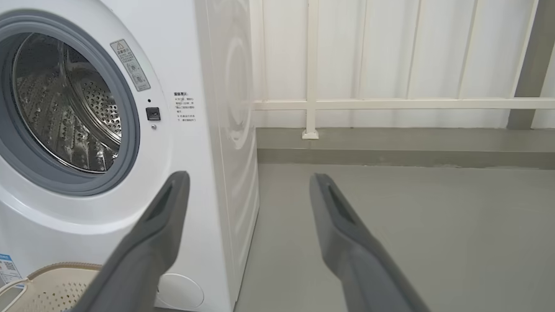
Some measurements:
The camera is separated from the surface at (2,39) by 0.412 m.
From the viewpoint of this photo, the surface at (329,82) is 1.241 m away.
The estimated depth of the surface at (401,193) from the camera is 1.056 m.
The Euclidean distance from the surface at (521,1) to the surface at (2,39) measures 1.490 m.
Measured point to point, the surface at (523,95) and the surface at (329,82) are 0.729 m apart.
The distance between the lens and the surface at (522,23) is 1.121 m.
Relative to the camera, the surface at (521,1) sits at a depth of 1.086 m.
